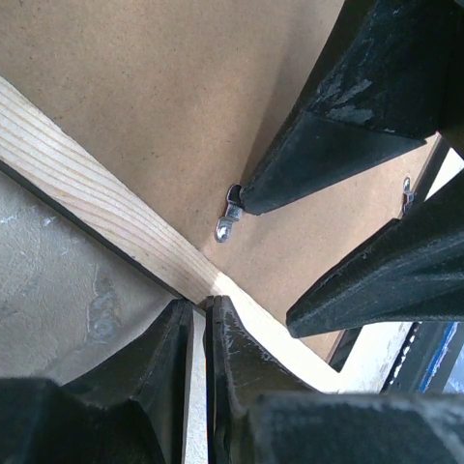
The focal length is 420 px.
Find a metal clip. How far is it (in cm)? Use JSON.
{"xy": [232, 215], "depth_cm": 15.8}
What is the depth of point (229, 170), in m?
0.155
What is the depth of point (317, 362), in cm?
20.6
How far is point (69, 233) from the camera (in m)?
0.130
